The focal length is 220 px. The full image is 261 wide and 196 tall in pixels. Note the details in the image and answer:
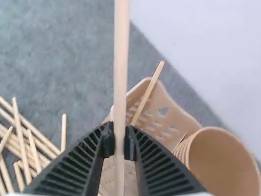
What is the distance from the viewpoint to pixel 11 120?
0.304 m

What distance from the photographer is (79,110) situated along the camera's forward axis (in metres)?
0.357

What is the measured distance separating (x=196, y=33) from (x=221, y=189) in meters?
0.303

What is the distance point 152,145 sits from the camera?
109mm

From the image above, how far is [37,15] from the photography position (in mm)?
401

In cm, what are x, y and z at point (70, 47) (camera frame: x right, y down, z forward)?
(-10.7, -9.1, 40.3)

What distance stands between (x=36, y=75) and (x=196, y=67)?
0.311m

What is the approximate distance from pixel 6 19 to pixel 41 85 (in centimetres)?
13.1

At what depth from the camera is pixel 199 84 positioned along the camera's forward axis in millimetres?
488

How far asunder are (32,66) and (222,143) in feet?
0.966

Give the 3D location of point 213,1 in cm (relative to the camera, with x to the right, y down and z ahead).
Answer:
(14.6, -17.1, 39.0)

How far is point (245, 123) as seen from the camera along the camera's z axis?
46.8 cm

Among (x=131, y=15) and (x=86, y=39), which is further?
(x=131, y=15)

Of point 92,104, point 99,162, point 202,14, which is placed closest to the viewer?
point 99,162

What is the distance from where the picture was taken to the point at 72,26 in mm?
425

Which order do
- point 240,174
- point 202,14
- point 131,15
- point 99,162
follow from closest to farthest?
point 99,162, point 240,174, point 202,14, point 131,15

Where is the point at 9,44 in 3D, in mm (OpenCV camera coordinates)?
(-189, -84, 355)

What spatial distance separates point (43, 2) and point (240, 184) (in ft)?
1.401

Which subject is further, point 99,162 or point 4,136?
point 4,136

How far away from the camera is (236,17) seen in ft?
1.241

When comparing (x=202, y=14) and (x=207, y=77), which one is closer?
(x=202, y=14)

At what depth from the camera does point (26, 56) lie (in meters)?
0.359

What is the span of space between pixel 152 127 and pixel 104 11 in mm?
314
